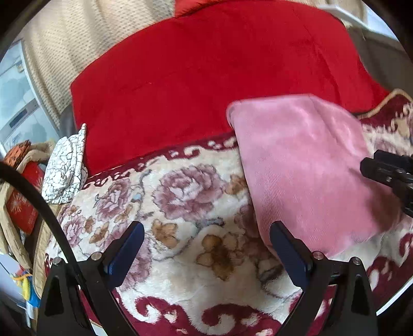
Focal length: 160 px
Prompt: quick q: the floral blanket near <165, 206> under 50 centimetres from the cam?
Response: Yes.

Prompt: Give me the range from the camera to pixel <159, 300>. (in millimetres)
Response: Its depth is about 163 millimetres.

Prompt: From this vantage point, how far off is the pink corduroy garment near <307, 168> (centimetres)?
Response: Depth: 14.2 centimetres.

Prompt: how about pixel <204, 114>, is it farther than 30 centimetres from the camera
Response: Yes.

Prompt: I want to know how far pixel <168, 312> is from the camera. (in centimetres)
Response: Roughly 15.0 centimetres.

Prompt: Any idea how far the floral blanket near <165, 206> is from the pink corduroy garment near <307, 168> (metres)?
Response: Straight line: 0.235 metres.

